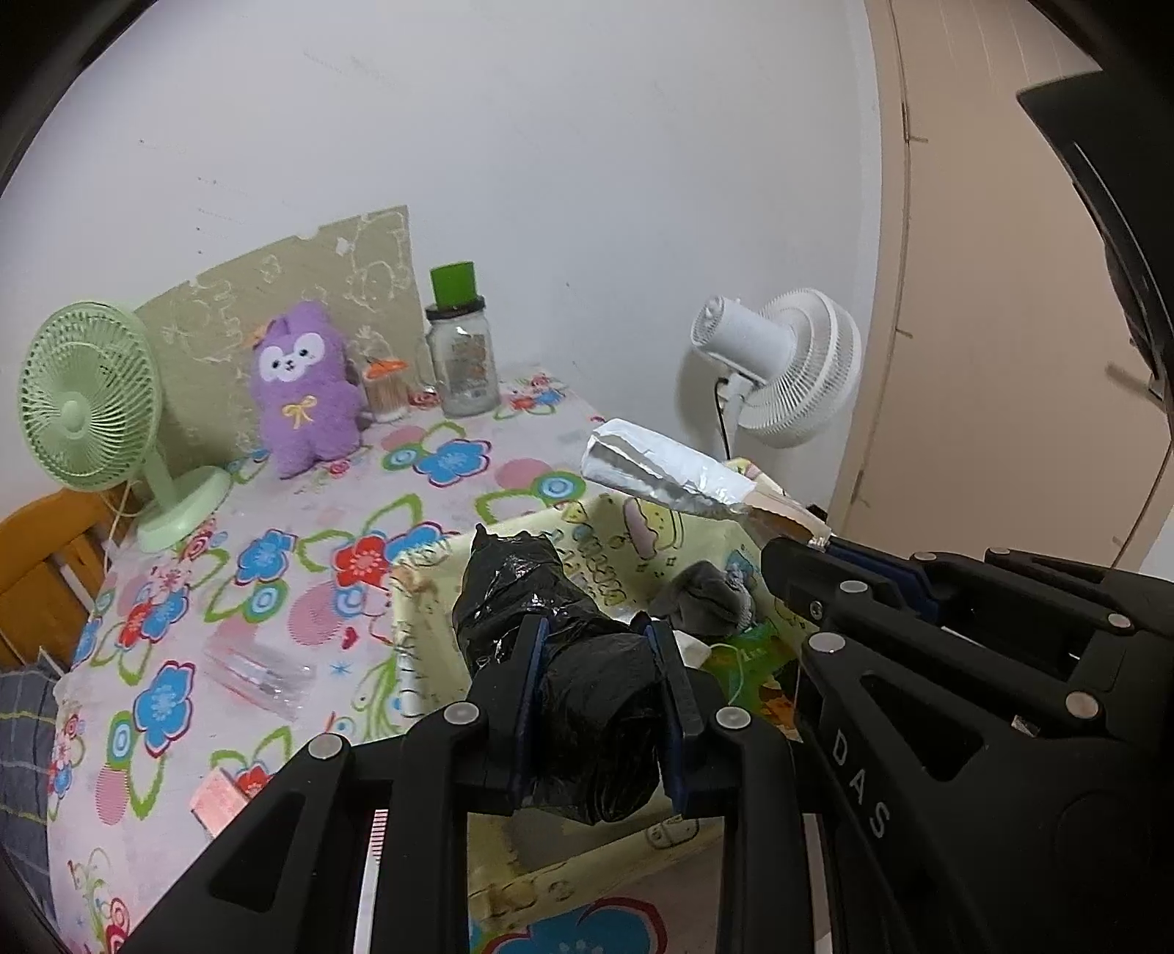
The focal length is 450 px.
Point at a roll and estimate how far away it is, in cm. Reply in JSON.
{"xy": [660, 470], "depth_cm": 14.0}
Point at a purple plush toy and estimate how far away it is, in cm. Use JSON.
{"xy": [304, 388], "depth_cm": 43.5}
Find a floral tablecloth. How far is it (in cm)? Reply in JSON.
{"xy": [219, 587], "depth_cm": 31.3}
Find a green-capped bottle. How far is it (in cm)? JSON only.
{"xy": [459, 344], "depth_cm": 47.9}
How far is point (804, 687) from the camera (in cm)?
7.1
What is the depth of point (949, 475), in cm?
83.5
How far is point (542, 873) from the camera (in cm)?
9.2
